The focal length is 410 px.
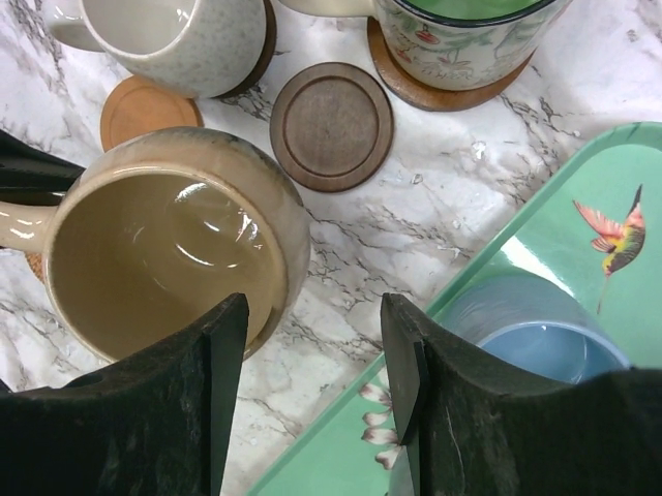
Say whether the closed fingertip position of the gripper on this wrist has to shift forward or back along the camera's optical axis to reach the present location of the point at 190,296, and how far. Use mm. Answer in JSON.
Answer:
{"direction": "forward", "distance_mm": 43}

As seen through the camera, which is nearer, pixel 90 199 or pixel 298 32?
pixel 90 199

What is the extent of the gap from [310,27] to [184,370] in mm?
274

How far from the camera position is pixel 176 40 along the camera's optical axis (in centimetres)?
21.2

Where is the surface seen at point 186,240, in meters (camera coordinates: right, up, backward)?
(-0.068, 0.005, -0.190)

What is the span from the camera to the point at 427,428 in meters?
0.085

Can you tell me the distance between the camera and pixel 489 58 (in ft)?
0.634

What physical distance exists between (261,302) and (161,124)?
0.215 metres

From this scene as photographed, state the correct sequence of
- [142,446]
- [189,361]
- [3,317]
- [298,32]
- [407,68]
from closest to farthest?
[142,446] → [189,361] → [407,68] → [298,32] → [3,317]

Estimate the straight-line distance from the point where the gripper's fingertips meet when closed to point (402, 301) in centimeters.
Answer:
3.4

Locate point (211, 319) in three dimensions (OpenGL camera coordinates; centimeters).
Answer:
(-3.4, -1.9, -11.2)

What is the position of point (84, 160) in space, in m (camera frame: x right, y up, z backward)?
(-0.212, 0.076, -0.344)

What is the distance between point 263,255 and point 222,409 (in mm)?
88

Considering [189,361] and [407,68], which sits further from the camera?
[407,68]

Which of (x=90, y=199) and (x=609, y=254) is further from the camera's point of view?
(x=609, y=254)

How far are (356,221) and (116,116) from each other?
212 millimetres

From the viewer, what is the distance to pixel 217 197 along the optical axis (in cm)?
18.3

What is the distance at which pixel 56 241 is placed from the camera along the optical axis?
138 millimetres

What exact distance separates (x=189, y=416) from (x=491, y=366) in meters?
0.062

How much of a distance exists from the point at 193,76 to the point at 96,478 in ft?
0.766

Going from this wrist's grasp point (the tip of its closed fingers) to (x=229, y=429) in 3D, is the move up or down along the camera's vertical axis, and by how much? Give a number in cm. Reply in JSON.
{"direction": "down", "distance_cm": 3.5}

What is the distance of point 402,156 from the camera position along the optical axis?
28.6cm

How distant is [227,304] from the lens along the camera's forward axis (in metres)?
0.128

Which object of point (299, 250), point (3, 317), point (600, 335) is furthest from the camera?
point (3, 317)

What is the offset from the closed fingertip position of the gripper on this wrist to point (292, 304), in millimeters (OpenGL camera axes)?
(-10, -4, -15)

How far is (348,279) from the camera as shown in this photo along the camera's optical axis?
0.308m

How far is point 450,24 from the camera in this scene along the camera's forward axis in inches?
6.19
